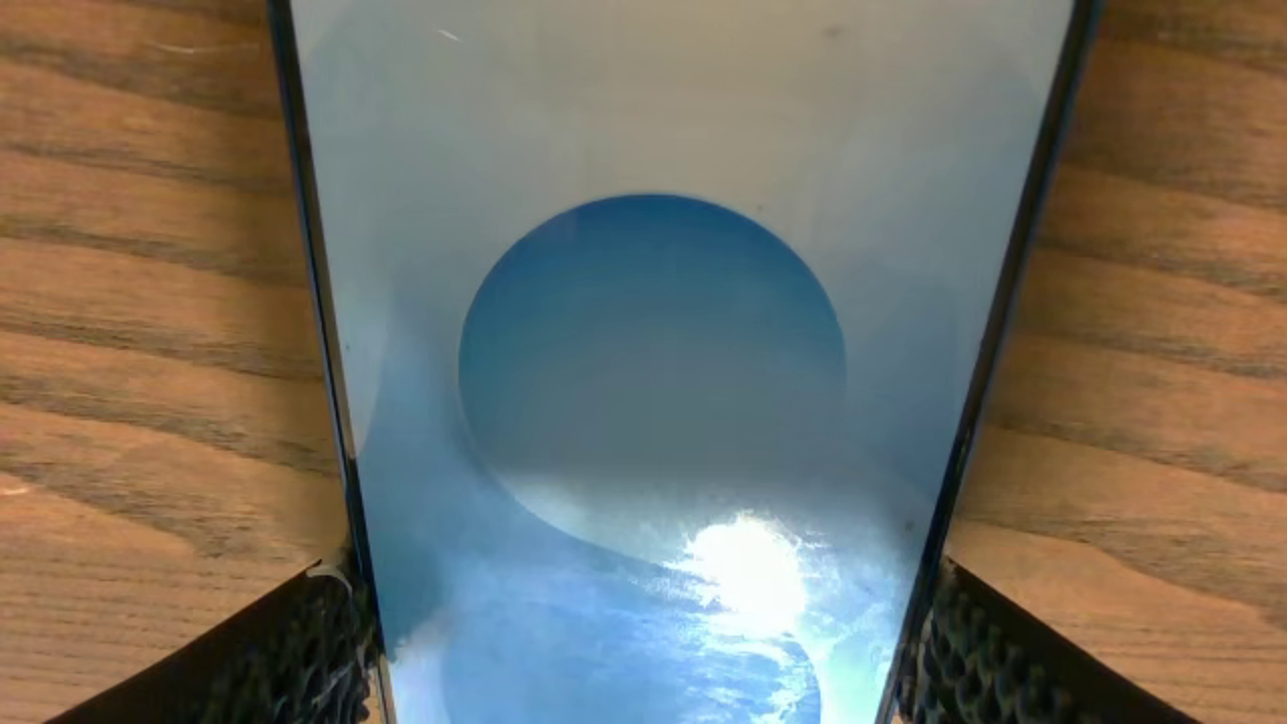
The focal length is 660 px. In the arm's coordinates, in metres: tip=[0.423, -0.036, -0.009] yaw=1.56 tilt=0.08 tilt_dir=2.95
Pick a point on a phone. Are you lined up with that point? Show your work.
Phone: pixel (668, 204)
Spot straight below the gripper: (642, 593)
Gap right in the picture ~ 0.003 m
Gap up in the picture ~ 0.057 m
Picture right, in the arm's axes = (cos(yaw), sin(yaw)) = (cos(1.56), sin(1.56)) = (0.011, 1.000)
Picture up, in the arm's axes = (-sin(yaw), cos(yaw)) = (-1.000, 0.011)
Move = gap right * picture right + gap up * picture up = 0.003 * (0.011, 1.000) + 0.057 * (-1.000, 0.011) = (-0.057, 0.004) m
New position = tip + move = (0.423, -0.036) + (-0.057, 0.004) = (0.366, -0.032) m
Distance to move = sqrt((-0.057)**2 + 0.004**2) = 0.057 m
Lined up (within 0.02 m)? 0.057 >= 0.02, so no
